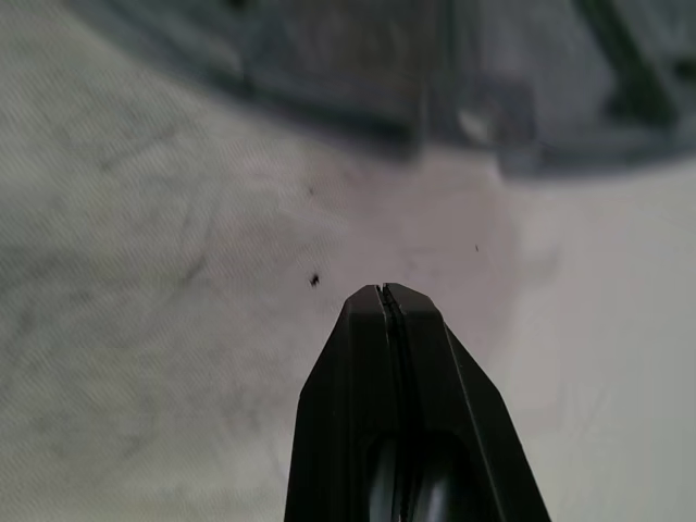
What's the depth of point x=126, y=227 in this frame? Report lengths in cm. 10.2 cm
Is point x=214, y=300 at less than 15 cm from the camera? Yes
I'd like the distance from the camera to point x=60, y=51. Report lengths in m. 0.093 m
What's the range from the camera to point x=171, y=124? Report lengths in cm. 10.3 cm
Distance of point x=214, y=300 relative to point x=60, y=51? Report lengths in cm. 6.5 cm
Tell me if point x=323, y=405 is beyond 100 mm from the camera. No
